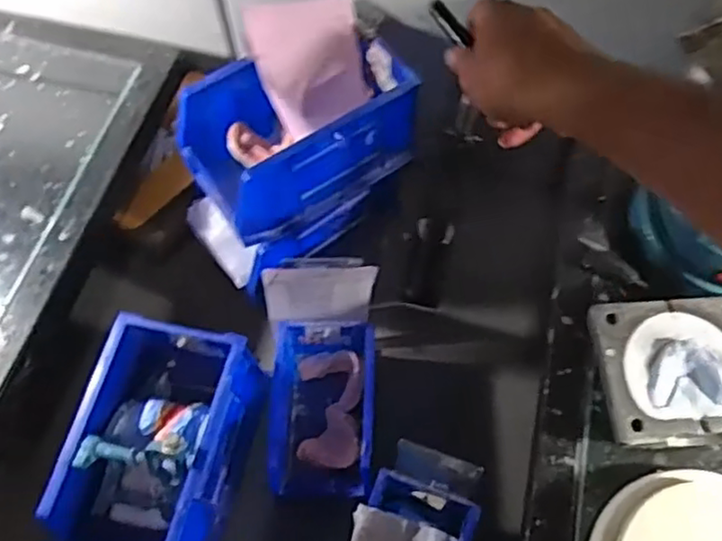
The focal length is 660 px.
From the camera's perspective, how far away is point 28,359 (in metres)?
0.620

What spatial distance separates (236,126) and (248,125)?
22 millimetres

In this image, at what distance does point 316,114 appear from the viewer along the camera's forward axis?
675 mm

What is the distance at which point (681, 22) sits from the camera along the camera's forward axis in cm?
57.4

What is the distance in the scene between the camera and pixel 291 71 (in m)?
0.653

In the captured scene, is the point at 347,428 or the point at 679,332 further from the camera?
the point at 347,428

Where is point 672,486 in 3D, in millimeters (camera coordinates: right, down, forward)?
(233, 162, 490)

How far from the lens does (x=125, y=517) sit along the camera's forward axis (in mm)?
661

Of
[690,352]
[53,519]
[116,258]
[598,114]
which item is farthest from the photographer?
[116,258]

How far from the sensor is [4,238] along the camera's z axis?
64.9 cm

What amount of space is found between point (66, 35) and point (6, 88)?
9.5 cm

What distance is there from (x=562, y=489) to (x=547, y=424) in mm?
51

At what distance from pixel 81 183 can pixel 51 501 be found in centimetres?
30.2

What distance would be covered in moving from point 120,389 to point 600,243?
474 millimetres

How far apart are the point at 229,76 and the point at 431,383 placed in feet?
1.306

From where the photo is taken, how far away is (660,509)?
0.474 m

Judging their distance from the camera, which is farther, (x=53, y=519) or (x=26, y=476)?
(x=26, y=476)

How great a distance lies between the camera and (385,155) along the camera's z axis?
0.707 m

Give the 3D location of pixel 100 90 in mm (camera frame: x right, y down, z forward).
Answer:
(-284, -197, 733)

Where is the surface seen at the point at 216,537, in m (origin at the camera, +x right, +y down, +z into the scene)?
(-0.146, 0.270, 0.677)

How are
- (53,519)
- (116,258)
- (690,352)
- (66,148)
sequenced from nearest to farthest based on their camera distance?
1. (690,352)
2. (53,519)
3. (66,148)
4. (116,258)

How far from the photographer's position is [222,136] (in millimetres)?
695

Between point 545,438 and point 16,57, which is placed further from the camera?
point 16,57
